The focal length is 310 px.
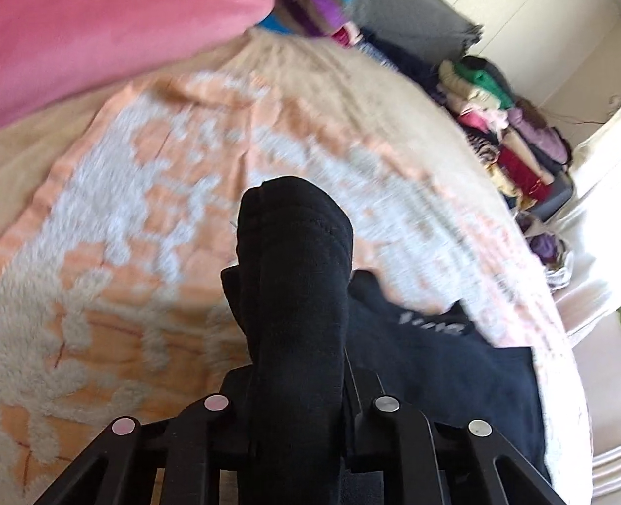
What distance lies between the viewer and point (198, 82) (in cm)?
30.4

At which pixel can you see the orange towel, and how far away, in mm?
[102,254], 154 mm

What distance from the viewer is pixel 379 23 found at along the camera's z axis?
4.427 feet

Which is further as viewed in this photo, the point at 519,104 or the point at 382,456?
the point at 519,104

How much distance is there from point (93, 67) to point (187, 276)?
263mm

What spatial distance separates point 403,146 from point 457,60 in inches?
61.81

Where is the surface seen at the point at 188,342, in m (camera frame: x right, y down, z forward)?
(-0.067, 0.049, 0.153)

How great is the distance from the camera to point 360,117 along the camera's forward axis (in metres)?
0.543

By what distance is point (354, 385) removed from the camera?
0.086m

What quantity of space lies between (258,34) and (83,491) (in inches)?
34.42

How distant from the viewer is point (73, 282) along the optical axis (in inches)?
5.24

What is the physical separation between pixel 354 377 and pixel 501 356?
0.898 ft

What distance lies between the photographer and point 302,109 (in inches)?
15.68

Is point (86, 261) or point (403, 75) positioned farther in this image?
point (403, 75)

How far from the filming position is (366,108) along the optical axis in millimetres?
608

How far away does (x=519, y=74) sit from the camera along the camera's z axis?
5.503 ft

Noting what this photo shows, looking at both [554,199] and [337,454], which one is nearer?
[337,454]

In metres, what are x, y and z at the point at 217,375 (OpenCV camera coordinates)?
(-0.050, 0.066, 0.151)
